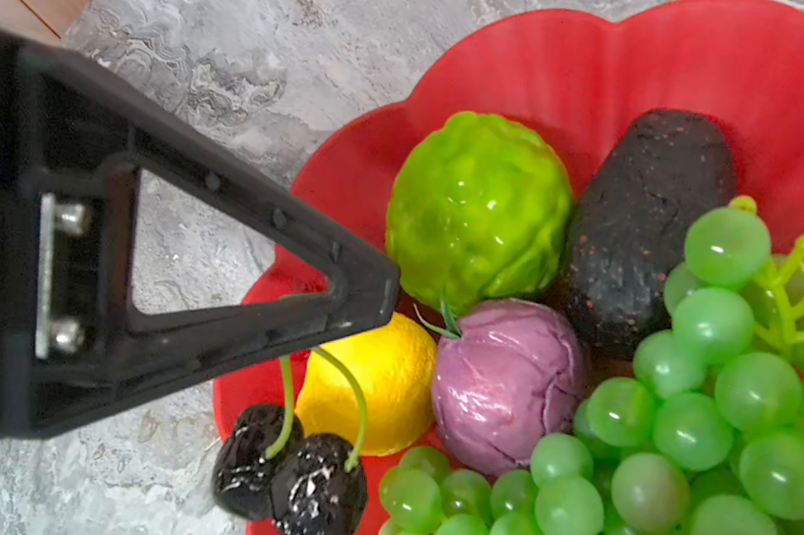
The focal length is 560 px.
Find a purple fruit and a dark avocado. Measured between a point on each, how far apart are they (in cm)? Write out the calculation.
Purple fruit: at (509, 387), depth: about 17.1 cm
Dark avocado: at (645, 230), depth: about 17.0 cm
Gap across the image: about 6.1 cm
Depth gap = 17.1 - 17.0 = 0.1 cm
Total distance = sqrt(gap across the image^2 + depth gap^2) = sqrt(6.1^2 + 0.1^2) = 6.1 cm
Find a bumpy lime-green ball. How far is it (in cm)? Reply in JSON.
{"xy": [479, 209], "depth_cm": 18.1}
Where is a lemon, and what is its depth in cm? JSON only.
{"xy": [387, 387], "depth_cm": 19.4}
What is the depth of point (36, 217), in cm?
9.1
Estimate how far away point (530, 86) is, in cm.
24.0
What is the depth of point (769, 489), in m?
0.122
